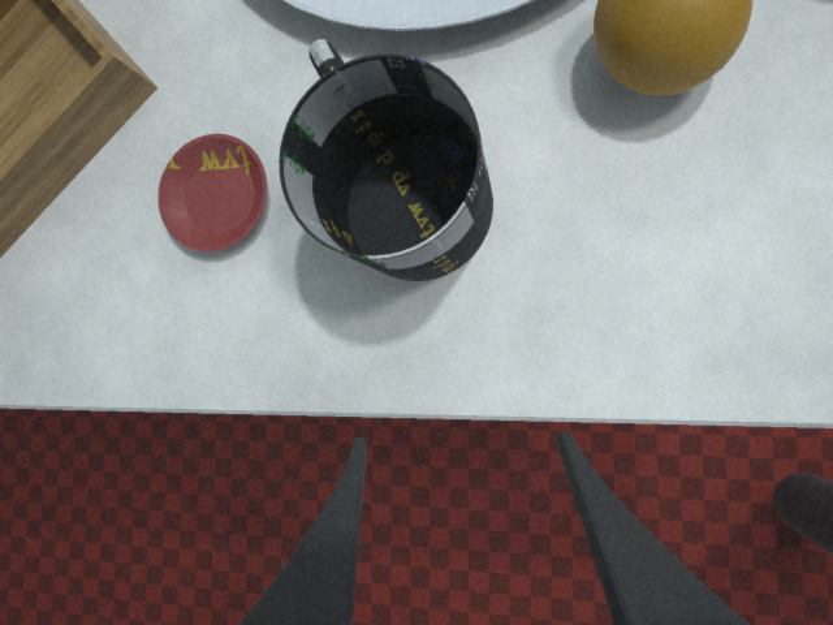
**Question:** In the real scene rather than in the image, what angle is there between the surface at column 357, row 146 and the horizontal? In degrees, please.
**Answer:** 89

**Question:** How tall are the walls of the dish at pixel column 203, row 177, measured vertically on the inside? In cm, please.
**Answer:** 0.7

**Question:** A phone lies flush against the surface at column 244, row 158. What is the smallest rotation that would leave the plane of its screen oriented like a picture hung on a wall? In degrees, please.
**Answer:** 50

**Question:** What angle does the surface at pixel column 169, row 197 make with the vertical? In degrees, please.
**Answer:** 47

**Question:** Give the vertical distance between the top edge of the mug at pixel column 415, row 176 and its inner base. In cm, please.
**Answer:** 7.0

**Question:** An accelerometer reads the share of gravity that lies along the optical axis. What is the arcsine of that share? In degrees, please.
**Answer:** 77

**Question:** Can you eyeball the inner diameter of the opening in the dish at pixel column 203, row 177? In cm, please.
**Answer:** 5.4

